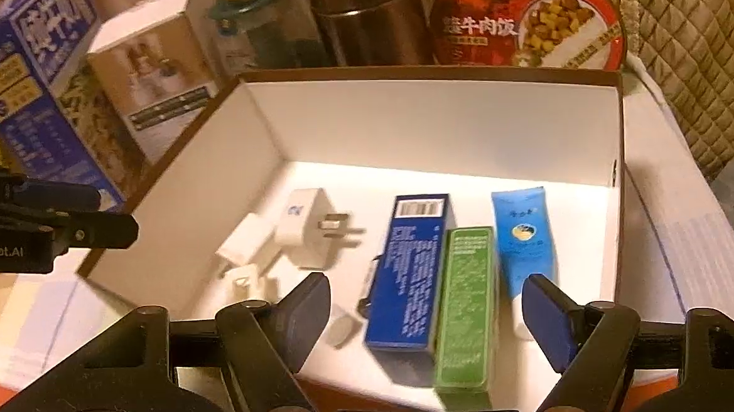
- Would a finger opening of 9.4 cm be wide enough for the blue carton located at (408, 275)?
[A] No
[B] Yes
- [B] Yes
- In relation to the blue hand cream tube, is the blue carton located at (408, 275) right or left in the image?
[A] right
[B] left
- [B] left
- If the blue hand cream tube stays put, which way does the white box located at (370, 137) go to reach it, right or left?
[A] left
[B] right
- [B] right
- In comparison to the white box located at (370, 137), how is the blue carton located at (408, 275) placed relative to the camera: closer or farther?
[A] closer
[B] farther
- [A] closer
